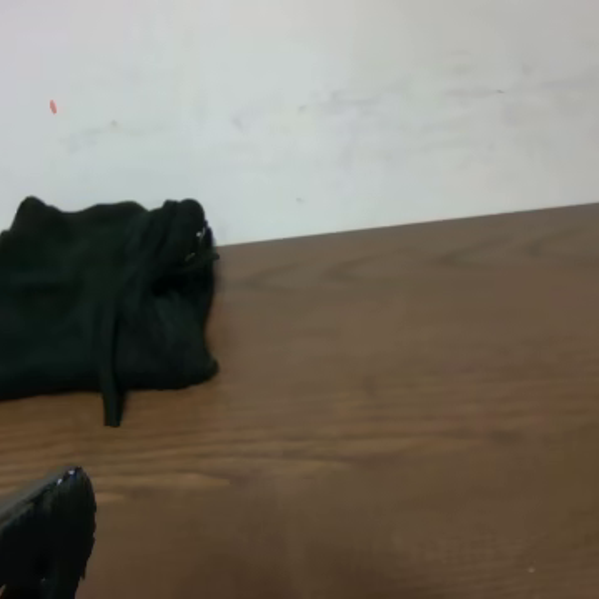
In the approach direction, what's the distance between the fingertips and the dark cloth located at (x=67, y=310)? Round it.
12 inches

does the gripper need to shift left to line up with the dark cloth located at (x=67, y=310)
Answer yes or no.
yes

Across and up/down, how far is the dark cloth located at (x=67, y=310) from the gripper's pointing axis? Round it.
left: 8 inches / down: 5 inches

